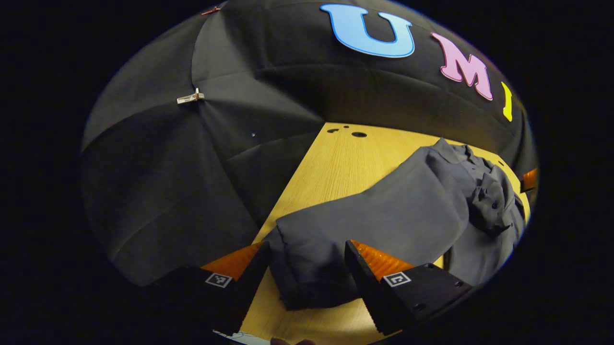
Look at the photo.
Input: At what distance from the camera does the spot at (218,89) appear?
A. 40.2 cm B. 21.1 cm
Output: A
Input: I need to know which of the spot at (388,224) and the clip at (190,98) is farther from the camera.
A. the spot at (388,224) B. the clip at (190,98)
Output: B
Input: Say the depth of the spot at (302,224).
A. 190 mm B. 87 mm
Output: A
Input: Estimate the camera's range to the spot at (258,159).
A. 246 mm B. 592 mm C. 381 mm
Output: B
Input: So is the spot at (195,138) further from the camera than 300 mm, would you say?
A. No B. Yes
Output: B
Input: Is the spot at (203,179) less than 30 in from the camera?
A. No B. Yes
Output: B
